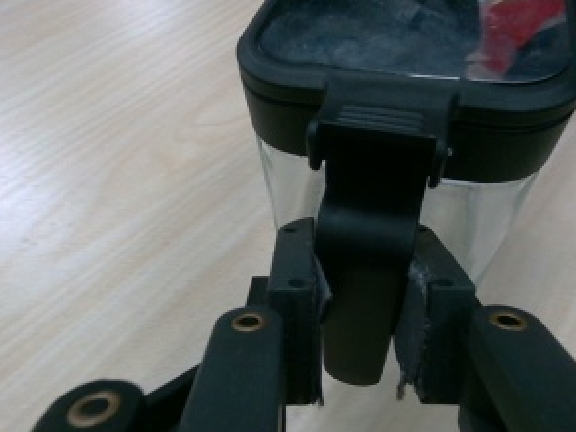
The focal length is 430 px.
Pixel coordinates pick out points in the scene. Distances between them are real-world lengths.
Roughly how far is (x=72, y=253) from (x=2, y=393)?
0.180 feet

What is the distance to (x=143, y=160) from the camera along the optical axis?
8.19 inches

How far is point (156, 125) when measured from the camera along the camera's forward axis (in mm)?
224

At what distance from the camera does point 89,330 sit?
0.511 ft

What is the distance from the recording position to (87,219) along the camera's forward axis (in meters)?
0.189

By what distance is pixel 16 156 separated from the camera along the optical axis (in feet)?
0.718

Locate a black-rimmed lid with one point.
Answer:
(413, 83)

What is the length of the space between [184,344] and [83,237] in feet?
0.226

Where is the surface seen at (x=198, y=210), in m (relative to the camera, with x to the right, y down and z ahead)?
(-0.038, -0.002, 0.185)

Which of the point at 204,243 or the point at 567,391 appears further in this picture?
the point at 204,243

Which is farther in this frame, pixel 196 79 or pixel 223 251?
pixel 196 79

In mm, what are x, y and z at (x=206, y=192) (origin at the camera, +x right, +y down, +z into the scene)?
(-35, -10, 191)

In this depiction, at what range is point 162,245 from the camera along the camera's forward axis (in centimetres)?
17.6

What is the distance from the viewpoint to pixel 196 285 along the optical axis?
0.163 meters

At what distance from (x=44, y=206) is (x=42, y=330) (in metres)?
0.063

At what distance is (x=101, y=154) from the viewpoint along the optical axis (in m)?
0.214

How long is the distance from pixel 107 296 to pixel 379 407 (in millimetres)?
105

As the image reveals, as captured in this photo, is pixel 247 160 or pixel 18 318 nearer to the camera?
pixel 18 318
